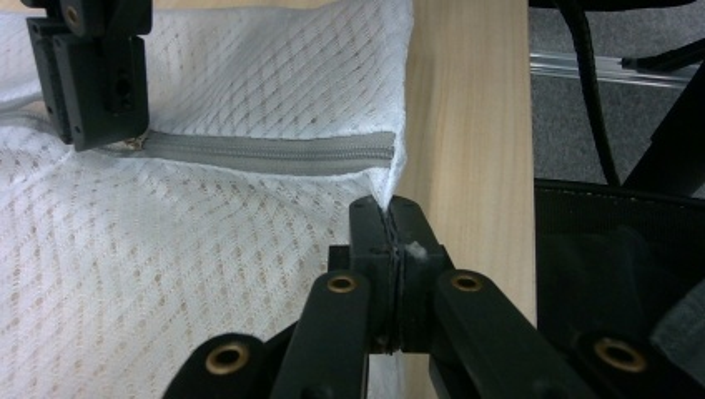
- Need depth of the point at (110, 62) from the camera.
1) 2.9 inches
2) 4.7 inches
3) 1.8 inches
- 2
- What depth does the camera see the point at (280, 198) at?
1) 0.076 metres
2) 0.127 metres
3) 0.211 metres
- 2
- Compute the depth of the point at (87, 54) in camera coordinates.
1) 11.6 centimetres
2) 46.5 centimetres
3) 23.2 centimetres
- 1
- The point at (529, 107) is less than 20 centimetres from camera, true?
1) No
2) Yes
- 2
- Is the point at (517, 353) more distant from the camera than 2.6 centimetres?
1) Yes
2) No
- 1
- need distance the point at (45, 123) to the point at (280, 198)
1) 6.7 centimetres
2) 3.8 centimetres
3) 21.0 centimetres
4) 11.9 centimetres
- 4
